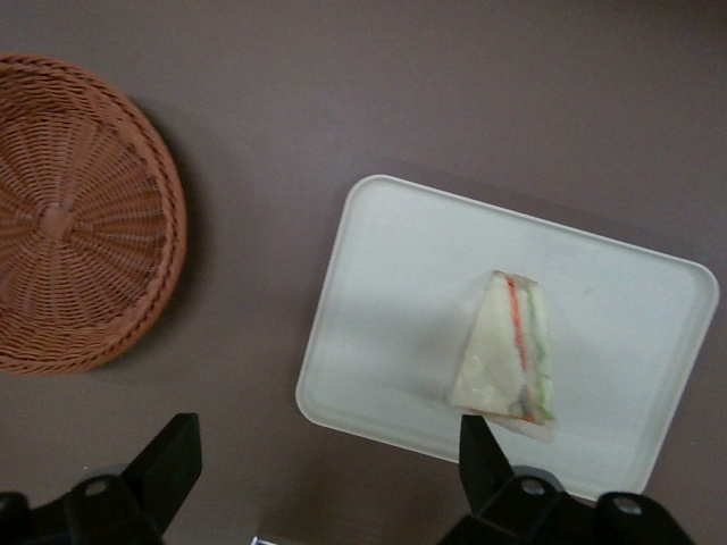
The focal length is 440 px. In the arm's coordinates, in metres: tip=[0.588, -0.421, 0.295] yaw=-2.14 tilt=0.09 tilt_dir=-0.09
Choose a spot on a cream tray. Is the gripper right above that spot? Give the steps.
Cream tray: at (397, 307)
Going straight down, the gripper lands at: (364, 303)
Offset right in the image ≈ 0.033 m
Offset up in the image ≈ -0.004 m
Image right, in the arm's axes = (cos(yaw), sin(yaw)) = (cos(-2.14), sin(-2.14)) = (-0.539, -0.842)
Image up, in the arm's axes = (-sin(yaw), cos(yaw)) = (0.842, -0.539)
Move = offset right * image right + offset up * image up = 0.033 * (-0.539, -0.842) + (-0.004) * (0.842, -0.539) = (-0.021, -0.026) m
New position = tip + move = (0.588, -0.421) + (-0.021, -0.026) = (0.567, -0.447) m
Length of the move = sqrt((-0.021)^2 + (-0.026)^2) = 0.033 m
Lined up (within 0.02 m)? 0.033 >= 0.02, so no
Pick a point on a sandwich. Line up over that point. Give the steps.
Sandwich: at (506, 350)
Going straight down, the gripper lands at: (364, 303)
Offset right in the image ≈ 0.136 m
Offset up in the image ≈ -0.042 m
Image right, in the arm's axes = (cos(yaw), sin(yaw)) = (cos(-2.14), sin(-2.14)) = (-0.539, -0.842)
Image up, in the arm's axes = (-sin(yaw), cos(yaw)) = (0.842, -0.539)
Move = offset right * image right + offset up * image up = 0.136 * (-0.539, -0.842) + (-0.042) * (0.842, -0.539) = (-0.109, -0.092) m
New position = tip + move = (0.588, -0.421) + (-0.109, -0.092) = (0.479, -0.513) m
Length of the move = sqrt((-0.109)^2 + (-0.092)^2) = 0.143 m
Lined up to begin with (within 0.02 m)? 0.143 >= 0.02, so no
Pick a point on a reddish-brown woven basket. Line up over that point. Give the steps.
Reddish-brown woven basket: at (68, 217)
Going straight down, the gripper lands at: (364, 303)
Offset right in the image ≈ -0.300 m
Offset up in the image ≈ 0.093 m
Image right, in the arm's axes = (cos(yaw), sin(yaw)) = (cos(-2.14), sin(-2.14)) = (-0.539, -0.842)
Image up, in the arm's axes = (-sin(yaw), cos(yaw)) = (0.842, -0.539)
Move = offset right * image right + offset up * image up = -0.300 * (-0.539, -0.842) + 0.093 * (0.842, -0.539) = (0.240, 0.202) m
New position = tip + move = (0.588, -0.421) + (0.240, 0.202) = (0.828, -0.219) m
Length of the move = sqrt(0.240^2 + 0.202^2) = 0.314 m
Lined up to begin with (within 0.02 m)? 0.314 >= 0.02, so no
